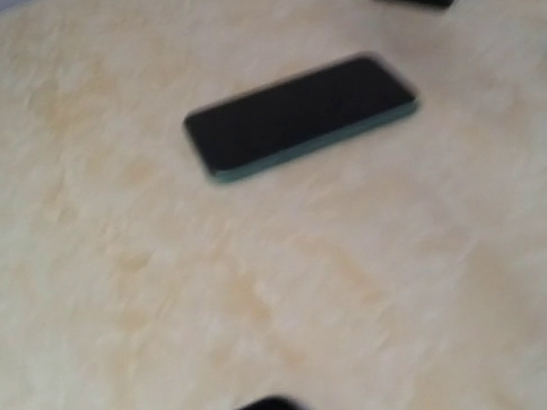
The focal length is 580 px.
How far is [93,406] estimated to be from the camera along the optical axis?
251mm

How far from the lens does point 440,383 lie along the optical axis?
0.242 m

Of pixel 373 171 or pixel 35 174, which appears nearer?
pixel 373 171

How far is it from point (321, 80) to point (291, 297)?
171 millimetres

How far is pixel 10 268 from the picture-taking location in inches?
12.32

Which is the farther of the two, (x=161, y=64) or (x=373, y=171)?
(x=161, y=64)

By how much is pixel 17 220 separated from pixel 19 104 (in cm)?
12.9

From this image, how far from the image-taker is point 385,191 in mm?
324

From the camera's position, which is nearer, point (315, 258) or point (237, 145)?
point (315, 258)

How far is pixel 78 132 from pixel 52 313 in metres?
0.149

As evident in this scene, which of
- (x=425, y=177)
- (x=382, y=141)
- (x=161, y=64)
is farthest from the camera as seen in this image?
(x=161, y=64)

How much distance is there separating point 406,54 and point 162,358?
0.929 ft

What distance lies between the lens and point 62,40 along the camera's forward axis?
0.488m

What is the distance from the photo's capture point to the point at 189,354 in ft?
0.873

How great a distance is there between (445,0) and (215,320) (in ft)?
1.102

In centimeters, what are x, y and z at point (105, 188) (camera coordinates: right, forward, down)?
(-10.4, 35.0, -1.0)

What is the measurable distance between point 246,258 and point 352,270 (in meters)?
0.055

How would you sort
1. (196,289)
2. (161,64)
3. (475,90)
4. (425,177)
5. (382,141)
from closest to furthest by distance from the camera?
(196,289)
(425,177)
(382,141)
(475,90)
(161,64)

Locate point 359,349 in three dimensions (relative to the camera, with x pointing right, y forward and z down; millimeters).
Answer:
(39, 258, 66)

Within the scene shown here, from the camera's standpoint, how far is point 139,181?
13.81 inches

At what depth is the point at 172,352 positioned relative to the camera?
267mm

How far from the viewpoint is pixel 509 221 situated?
29.8 centimetres

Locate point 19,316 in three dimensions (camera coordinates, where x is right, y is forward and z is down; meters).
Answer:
(-0.134, 0.290, 0.059)
